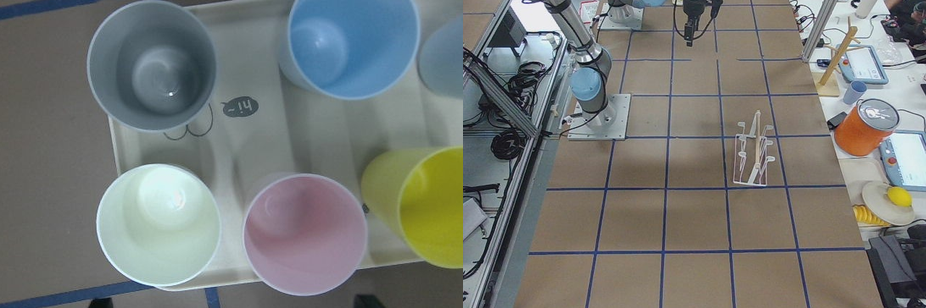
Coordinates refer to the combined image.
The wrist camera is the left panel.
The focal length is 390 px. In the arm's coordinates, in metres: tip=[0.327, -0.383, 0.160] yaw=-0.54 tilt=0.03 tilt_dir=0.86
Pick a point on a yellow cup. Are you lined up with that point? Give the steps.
Yellow cup: pixel (428, 204)
Going straight down, the gripper lands at: (221, 248)
Offset right in the image ≈ 0.153 m
Offset up in the image ≈ 0.015 m
Image right, in the arm's axes = (cos(yaw), sin(yaw)) = (cos(-0.54), sin(-0.54)) = (0.858, -0.514)
Image up, in the arm's axes = (-sin(yaw), cos(yaw)) = (0.514, 0.858)
Move = offset right · image right + offset up · image up = 0.153 · (0.858, -0.514) + 0.015 · (0.514, 0.858) = (0.139, -0.066) m
Target = tip + move = (0.327, -0.383) + (0.139, -0.066) = (0.466, -0.449) m
Distance to move = √(0.139² + (-0.066)²) = 0.154 m
Lined up (within 0.02 m)? 0.154 ≥ 0.02, so no
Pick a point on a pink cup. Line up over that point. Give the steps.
Pink cup: pixel (304, 234)
Going straight down, the gripper lands at: (221, 248)
Offset right in the image ≈ 0.063 m
Offset up in the image ≈ -0.006 m (measured parallel to the ground, though from here the point appears above the landing spot)
Image right, in the arm's axes = (cos(yaw), sin(yaw)) = (cos(-0.54), sin(-0.54)) = (0.858, -0.514)
Image up, in the arm's axes = (-sin(yaw), cos(yaw)) = (0.514, 0.858)
Move = offset right · image right + offset up · image up = 0.063 · (0.858, -0.514) + (-0.006) · (0.514, 0.858) = (0.051, -0.038) m
Target = tip + move = (0.327, -0.383) + (0.051, -0.038) = (0.378, -0.421) m
Distance to move = √(0.051² + (-0.038)²) = 0.064 m
Lined up before moving (within 0.02 m)? 0.064 ≥ 0.02, so no
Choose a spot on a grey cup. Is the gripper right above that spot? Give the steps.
Grey cup: pixel (151, 65)
Going straight down, the gripper lands at: (221, 248)
Offset right in the image ≈ -0.049 m
Offset up in the image ≈ 0.122 m
Image right, in the arm's axes = (cos(yaw), sin(yaw)) = (cos(-0.54), sin(-0.54)) = (0.858, -0.514)
Image up, in the arm's axes = (-sin(yaw), cos(yaw)) = (0.514, 0.858)
Move = offset right · image right + offset up · image up = -0.049 · (0.858, -0.514) + 0.122 · (0.514, 0.858) = (0.021, 0.130) m
Target = tip + move = (0.327, -0.383) + (0.021, 0.130) = (0.348, -0.253) m
Distance to move = √(0.021² + 0.130²) = 0.132 m
Lined up (within 0.02 m)? 0.132 ≥ 0.02, so no
